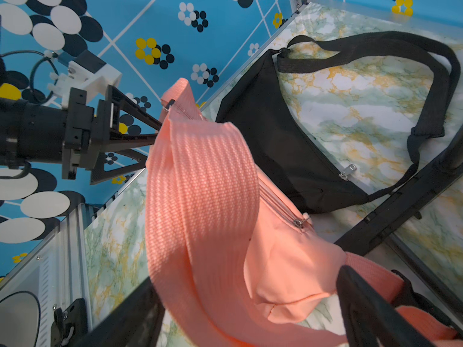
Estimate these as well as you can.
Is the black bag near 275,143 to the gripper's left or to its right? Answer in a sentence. To reach the black bag near 275,143, the hand has to go right.
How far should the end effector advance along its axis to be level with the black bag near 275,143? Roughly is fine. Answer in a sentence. Counting only the direction the gripper points, the black bag near 275,143 is ahead of the jaw tips by 0.25 meters.
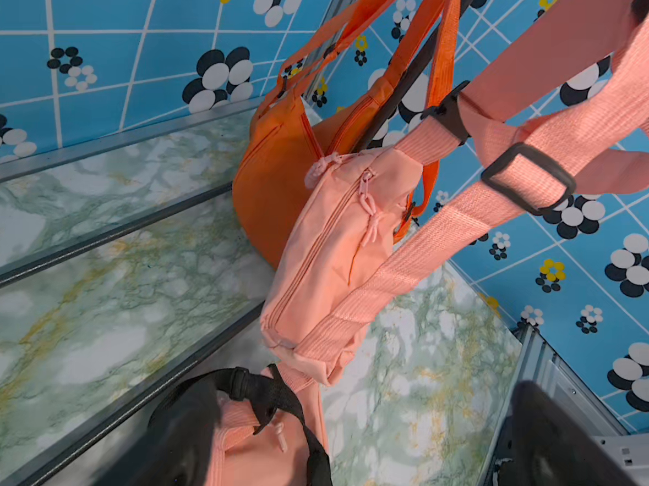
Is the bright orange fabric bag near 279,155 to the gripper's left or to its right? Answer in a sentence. To reach the bright orange fabric bag near 279,155, the hand has to go left.
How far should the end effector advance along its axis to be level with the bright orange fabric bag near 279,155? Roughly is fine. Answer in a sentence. Counting only the direction the gripper points, the bright orange fabric bag near 279,155 is ahead of the jaw tips by 0.42 meters.
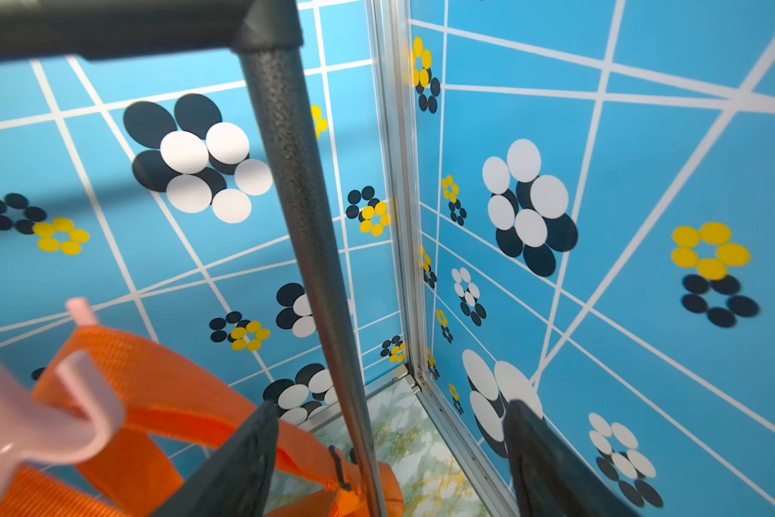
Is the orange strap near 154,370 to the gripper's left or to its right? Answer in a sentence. To reach the orange strap near 154,370, the hand has to go left.
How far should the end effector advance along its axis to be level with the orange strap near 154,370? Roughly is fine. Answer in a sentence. Counting only the direction the gripper points, the orange strap near 154,370 is ahead of the jaw tips by 0.02 meters.
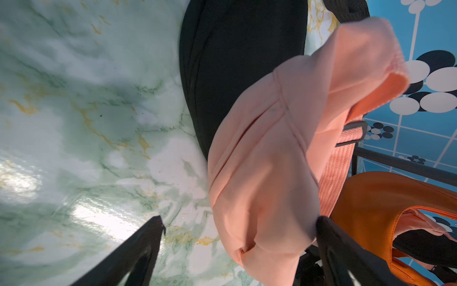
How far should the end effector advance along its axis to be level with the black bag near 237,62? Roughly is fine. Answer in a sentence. Counting only the direction the gripper points, the black bag near 237,62 is ahead of the jaw tips by 0.11 meters.
